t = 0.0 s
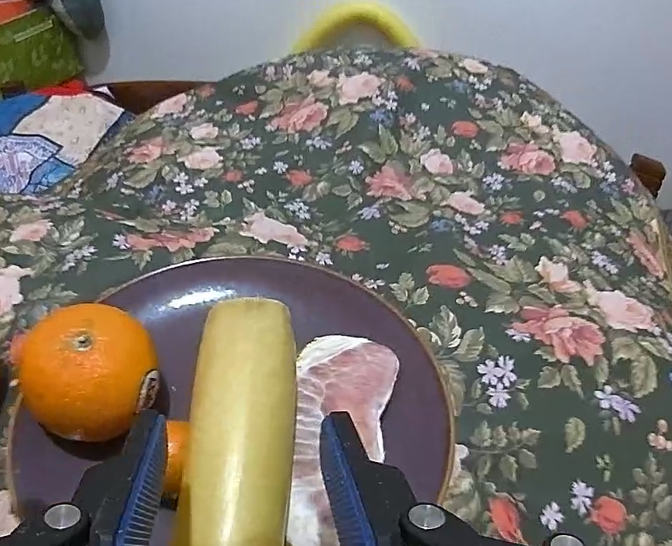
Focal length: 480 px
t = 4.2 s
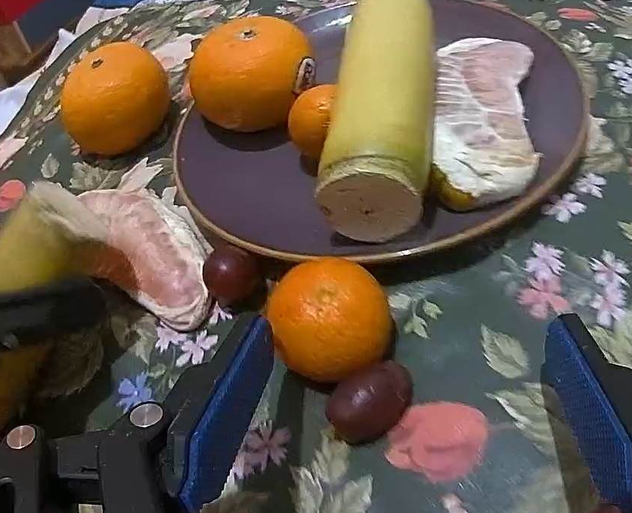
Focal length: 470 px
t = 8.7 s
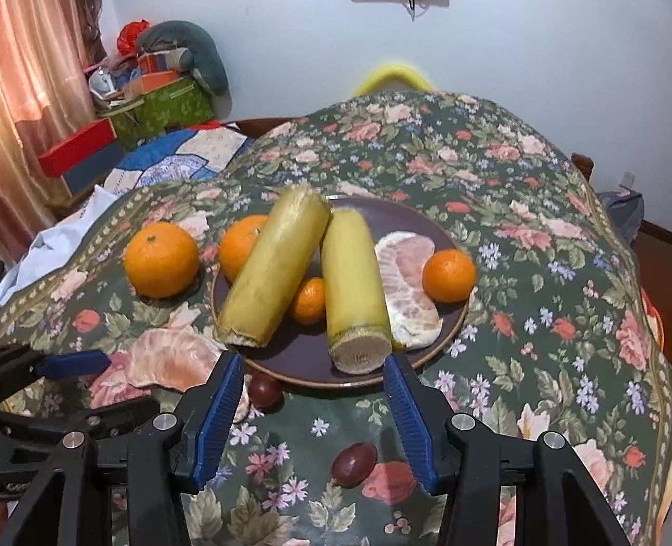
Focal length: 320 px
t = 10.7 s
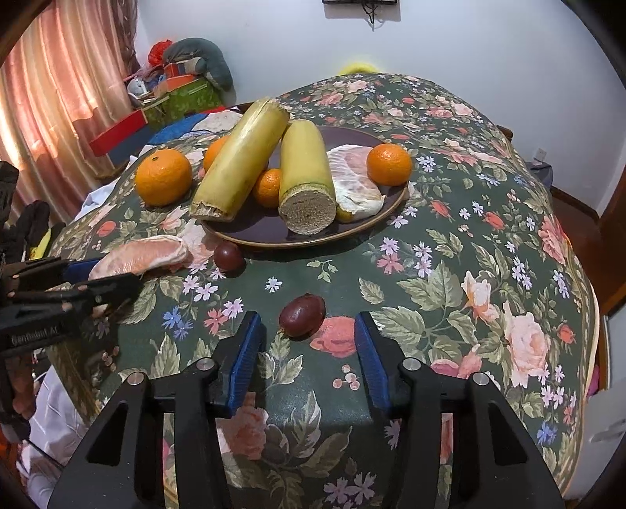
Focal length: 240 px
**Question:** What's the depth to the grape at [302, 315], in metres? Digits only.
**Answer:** 0.118

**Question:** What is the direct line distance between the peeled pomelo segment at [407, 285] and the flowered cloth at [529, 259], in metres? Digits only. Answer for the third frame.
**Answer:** 0.136

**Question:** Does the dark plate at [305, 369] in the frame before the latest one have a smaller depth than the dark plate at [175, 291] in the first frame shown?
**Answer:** Yes

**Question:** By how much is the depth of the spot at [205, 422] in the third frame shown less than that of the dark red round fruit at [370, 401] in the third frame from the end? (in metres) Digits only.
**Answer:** 0.047

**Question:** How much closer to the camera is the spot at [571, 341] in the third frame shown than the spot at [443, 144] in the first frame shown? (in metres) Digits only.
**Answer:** 0.282

